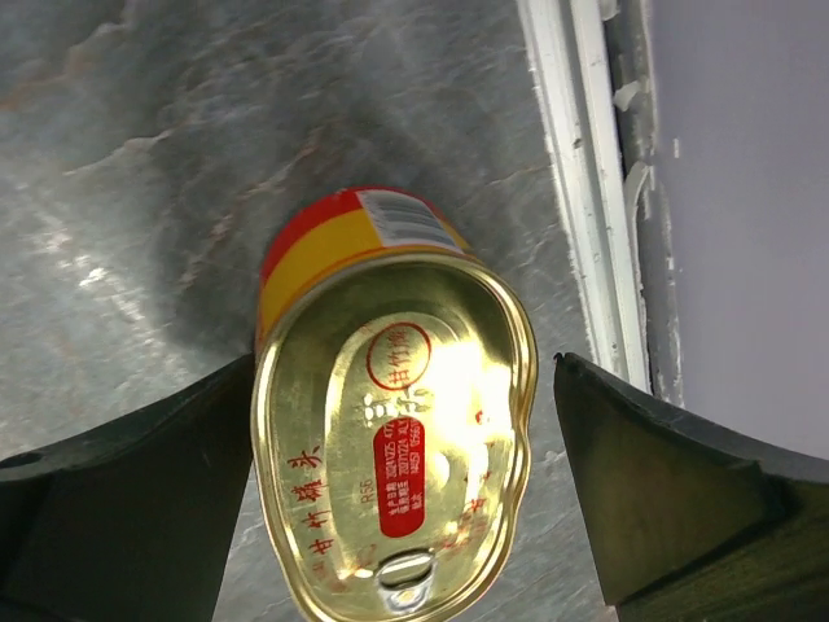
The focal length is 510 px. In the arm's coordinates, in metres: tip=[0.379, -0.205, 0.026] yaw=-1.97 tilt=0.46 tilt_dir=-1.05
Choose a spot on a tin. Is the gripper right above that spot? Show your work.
Tin: pixel (395, 388)
Where the gripper would land: (408, 369)
Error right in the image ≈ -0.011 m
Error up in the image ≈ 0.018 m (measured parallel to the ground, though from here the point appears below the landing spot)
Image right, in the arm's axes = (cos(yaw), sin(yaw)) = (cos(-1.97), sin(-1.97)) = (-0.389, -0.921)
Image up, in the arm's axes = (-sin(yaw), cos(yaw)) = (0.921, -0.389)
Move = error right * image right + error up * image up = -0.011 * (-0.389, -0.921) + 0.018 * (0.921, -0.389) = (0.021, 0.003) m
New position = tip + move = (0.379, -0.205) + (0.021, 0.003) = (0.400, -0.202) m
Distance to move = sqrt(0.021^2 + 0.003^2) = 0.021 m
Lined up (within 0.02 m)? 0.021 >= 0.02, so no
